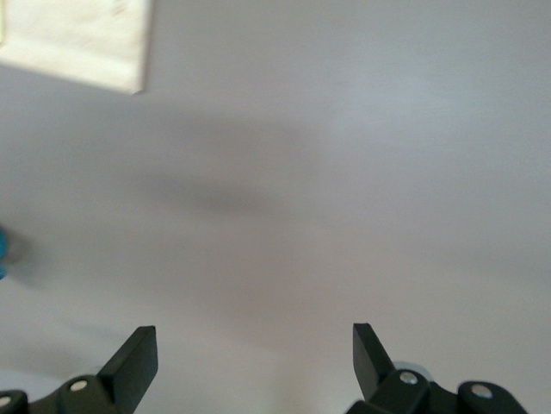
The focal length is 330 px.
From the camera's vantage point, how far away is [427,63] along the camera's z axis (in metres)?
0.397

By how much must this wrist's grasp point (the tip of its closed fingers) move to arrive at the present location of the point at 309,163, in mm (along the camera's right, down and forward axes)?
(53, -120, 282)

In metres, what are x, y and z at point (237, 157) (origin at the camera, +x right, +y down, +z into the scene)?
(-0.055, -0.069, 0.452)

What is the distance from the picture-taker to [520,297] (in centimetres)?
47.2

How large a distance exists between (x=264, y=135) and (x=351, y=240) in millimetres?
188

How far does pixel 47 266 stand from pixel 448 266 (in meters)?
0.616

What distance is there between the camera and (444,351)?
1.668 ft

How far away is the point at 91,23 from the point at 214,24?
0.155m

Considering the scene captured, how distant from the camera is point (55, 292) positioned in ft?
1.789

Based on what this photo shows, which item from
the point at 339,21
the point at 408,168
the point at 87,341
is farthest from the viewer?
the point at 87,341

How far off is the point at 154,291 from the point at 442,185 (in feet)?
1.482

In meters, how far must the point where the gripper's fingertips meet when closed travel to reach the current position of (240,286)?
0.353

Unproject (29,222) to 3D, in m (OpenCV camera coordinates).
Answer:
(-0.382, 0.021, 0.509)

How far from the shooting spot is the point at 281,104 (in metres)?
0.427

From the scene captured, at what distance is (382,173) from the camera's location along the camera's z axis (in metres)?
0.440

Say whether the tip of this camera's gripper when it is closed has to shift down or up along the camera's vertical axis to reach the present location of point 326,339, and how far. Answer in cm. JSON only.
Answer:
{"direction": "down", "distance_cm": 14.6}

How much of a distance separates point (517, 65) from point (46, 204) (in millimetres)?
662

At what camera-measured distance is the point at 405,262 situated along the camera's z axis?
47.3 cm

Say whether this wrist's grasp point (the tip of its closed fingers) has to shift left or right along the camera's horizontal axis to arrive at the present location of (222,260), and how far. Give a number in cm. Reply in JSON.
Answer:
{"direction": "left", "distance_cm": 7.2}

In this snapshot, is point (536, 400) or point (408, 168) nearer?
point (408, 168)

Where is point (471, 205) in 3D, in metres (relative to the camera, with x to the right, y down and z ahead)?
(0.258, -0.004, 0.441)

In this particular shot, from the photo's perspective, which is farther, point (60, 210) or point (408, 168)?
point (60, 210)

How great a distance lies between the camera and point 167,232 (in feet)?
1.621

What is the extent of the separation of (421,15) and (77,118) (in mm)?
459

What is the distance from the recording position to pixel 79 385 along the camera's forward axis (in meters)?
0.103

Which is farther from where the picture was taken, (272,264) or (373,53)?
(272,264)

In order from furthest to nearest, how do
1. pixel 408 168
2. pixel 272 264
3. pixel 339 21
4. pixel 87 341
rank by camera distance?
pixel 87 341, pixel 272 264, pixel 408 168, pixel 339 21
